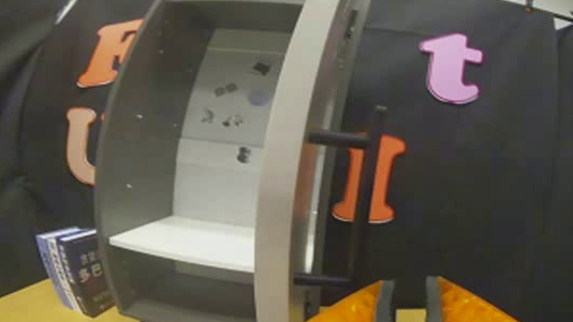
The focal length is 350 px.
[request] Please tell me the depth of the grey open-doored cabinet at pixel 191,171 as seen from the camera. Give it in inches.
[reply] around 34.7 in
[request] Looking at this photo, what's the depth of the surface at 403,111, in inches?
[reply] around 37.7 in
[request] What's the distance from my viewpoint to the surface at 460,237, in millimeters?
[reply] around 898 mm
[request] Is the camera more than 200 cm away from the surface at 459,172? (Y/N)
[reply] N
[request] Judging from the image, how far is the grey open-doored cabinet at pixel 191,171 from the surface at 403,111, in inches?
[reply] around 24.2 in
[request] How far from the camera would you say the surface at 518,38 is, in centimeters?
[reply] around 91.6 cm
